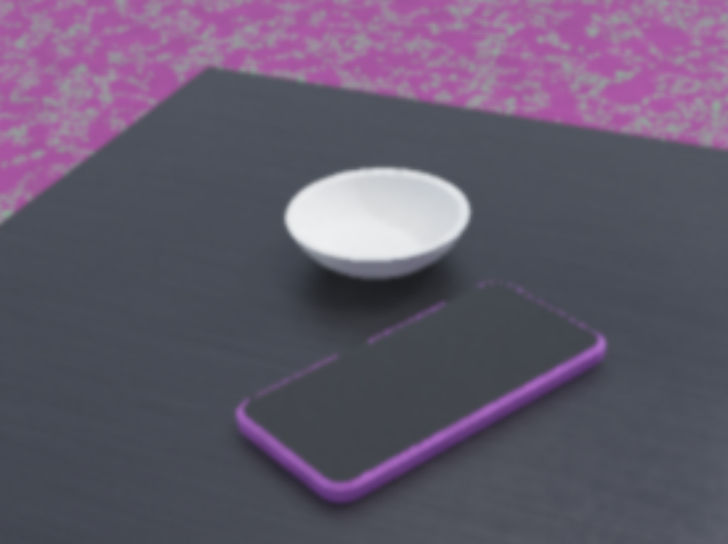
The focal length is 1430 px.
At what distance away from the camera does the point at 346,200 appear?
0.667 meters

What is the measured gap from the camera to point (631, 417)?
0.538 meters

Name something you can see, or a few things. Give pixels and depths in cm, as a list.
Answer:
- phone (418, 388): 54.6 cm
- bowl (378, 221): 66.5 cm

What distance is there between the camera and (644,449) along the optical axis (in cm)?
52.2

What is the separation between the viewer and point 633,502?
49.7 centimetres

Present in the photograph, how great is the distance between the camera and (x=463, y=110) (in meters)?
0.774

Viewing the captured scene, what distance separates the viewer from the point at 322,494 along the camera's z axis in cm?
50.4

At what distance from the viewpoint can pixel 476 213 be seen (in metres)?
0.677
